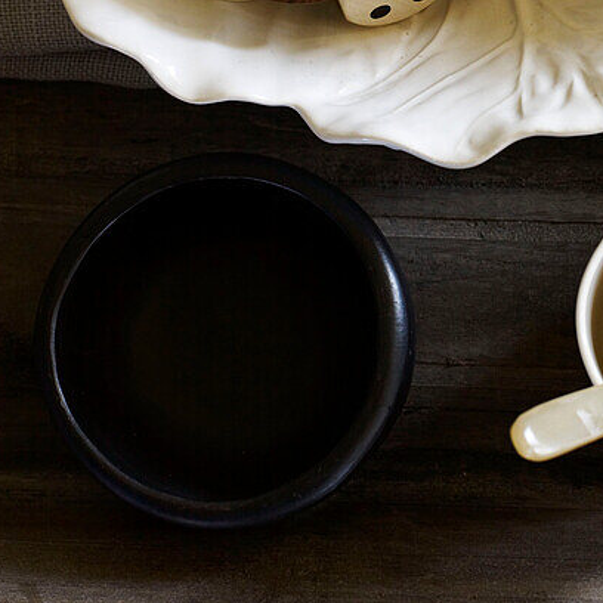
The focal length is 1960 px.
(1) Tell me the distance from the viewpoint to the black bowl located at (226, 342). (in inches) Roughly is fine. Number only.
Solution: 24
(2) i need the depth for the spot at pixel (198, 324)
(in inches) Roughly is fine. Number only.
Solution: 24
(3) Checking: how far is the spot at pixel (73, 86) from my camera right now? (in inches) Roughly is fine. Number only.
Solution: 25
